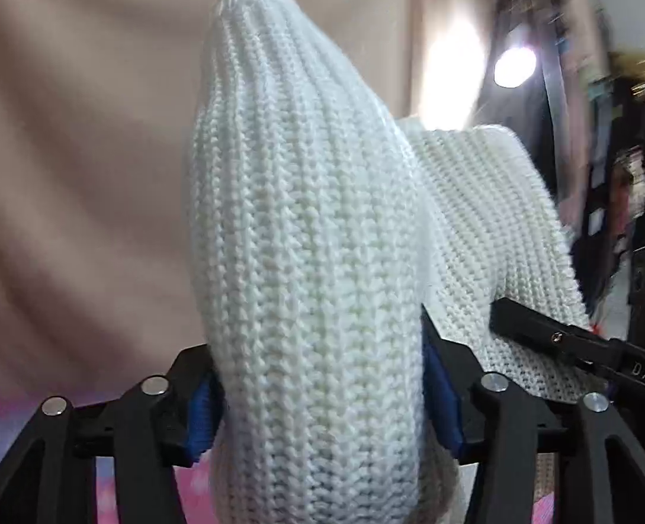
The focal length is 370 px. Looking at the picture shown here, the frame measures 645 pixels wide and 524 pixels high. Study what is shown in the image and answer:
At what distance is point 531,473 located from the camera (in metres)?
0.05

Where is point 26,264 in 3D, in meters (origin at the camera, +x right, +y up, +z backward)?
(-0.468, -0.020, -0.443)

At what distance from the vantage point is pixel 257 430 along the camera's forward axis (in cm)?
8.5

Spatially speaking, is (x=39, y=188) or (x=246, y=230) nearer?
(x=246, y=230)

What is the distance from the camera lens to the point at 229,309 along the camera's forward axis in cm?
9.0

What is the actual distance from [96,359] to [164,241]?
288 millimetres

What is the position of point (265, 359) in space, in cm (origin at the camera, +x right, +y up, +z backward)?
(-1.4, -2.4, -8.7)

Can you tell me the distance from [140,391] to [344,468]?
53 millimetres

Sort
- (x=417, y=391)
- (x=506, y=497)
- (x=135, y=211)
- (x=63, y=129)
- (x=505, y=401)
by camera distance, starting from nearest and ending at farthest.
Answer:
(x=506, y=497), (x=505, y=401), (x=417, y=391), (x=63, y=129), (x=135, y=211)

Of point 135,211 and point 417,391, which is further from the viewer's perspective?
point 135,211

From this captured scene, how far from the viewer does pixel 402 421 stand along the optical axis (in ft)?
0.29

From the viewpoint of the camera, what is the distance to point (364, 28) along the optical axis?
1.827 ft

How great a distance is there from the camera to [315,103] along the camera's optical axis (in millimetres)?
98

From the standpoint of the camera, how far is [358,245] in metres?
0.10

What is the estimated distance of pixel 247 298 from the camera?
0.09 metres

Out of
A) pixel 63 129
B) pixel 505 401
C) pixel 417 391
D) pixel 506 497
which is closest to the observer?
pixel 506 497

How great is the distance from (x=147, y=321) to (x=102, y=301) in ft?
0.30

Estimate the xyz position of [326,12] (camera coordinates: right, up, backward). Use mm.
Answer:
(6, 415, -513)

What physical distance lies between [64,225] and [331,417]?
1.795 feet

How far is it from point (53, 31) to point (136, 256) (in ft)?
1.23

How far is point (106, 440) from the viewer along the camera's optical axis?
69 mm

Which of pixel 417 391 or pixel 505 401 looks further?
pixel 417 391

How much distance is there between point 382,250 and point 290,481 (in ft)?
0.22
